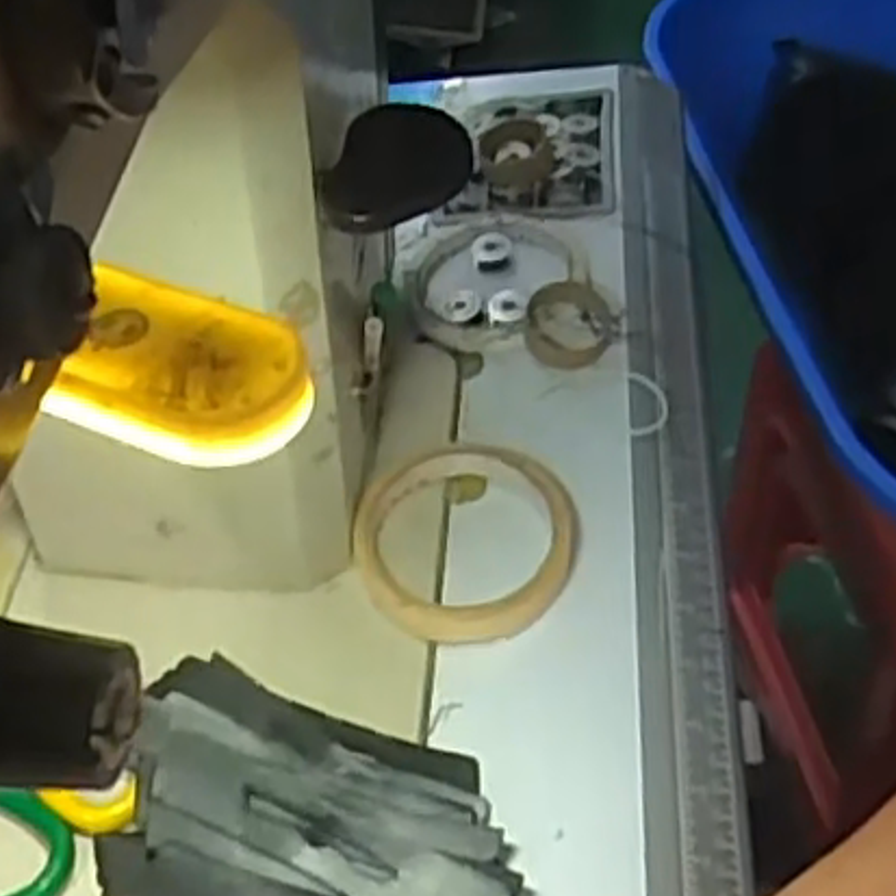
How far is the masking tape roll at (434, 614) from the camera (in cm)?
52.9
